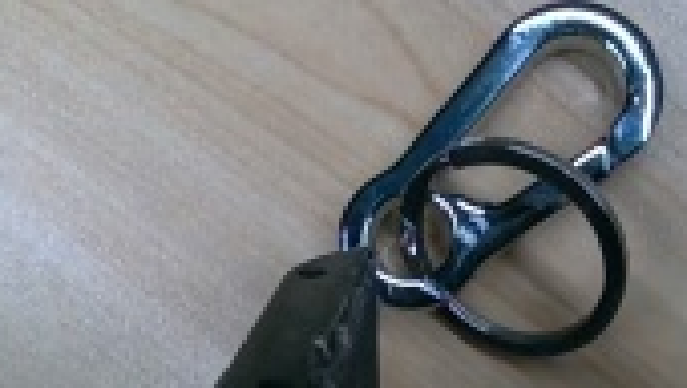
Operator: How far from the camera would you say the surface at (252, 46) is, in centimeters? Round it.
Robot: Approximately 12 cm.
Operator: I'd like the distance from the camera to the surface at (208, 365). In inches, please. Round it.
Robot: Approximately 5 in.
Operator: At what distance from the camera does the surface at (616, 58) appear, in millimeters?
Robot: Approximately 113 mm.
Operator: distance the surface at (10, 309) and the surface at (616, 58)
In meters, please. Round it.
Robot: Approximately 0.09 m.
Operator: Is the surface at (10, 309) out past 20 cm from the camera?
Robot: No.
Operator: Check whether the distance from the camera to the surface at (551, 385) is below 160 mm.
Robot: Yes.
